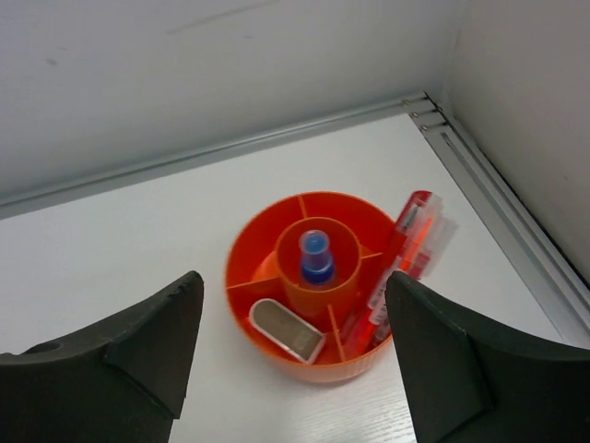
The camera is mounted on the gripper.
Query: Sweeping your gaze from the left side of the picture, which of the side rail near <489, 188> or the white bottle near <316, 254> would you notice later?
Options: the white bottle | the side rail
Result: the side rail
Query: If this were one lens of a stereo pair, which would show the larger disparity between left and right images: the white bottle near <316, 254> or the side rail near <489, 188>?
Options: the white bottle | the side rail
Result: the white bottle
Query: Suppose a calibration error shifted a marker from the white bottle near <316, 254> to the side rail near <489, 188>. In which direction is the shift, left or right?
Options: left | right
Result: right
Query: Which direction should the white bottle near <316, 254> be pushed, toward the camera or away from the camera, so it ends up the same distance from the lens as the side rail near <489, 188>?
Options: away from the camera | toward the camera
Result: away from the camera
